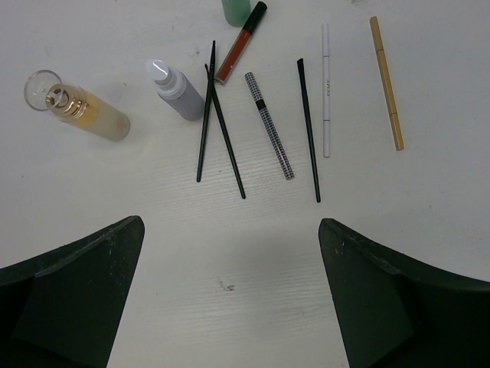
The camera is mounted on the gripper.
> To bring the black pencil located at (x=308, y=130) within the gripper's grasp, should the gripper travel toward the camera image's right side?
yes
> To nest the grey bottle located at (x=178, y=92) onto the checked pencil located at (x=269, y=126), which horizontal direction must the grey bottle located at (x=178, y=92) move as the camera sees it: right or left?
right
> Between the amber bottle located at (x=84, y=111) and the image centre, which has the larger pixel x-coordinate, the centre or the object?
the centre
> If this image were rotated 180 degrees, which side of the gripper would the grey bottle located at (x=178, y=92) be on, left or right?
right
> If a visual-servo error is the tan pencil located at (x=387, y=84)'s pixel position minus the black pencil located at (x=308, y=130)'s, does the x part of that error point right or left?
right
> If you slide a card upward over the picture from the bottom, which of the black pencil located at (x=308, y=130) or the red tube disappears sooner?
the black pencil
